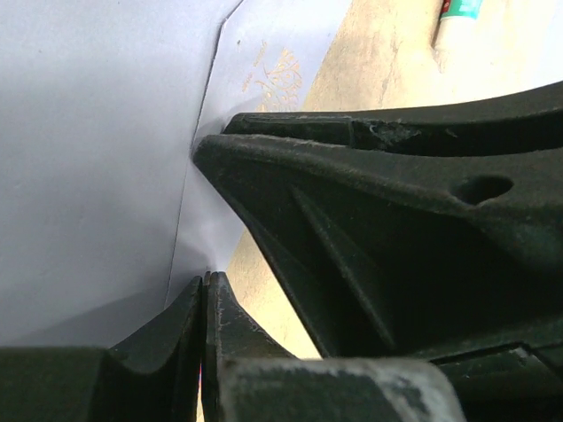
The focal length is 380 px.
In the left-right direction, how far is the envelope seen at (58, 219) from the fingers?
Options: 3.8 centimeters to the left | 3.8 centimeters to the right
3.8 centimeters to the left
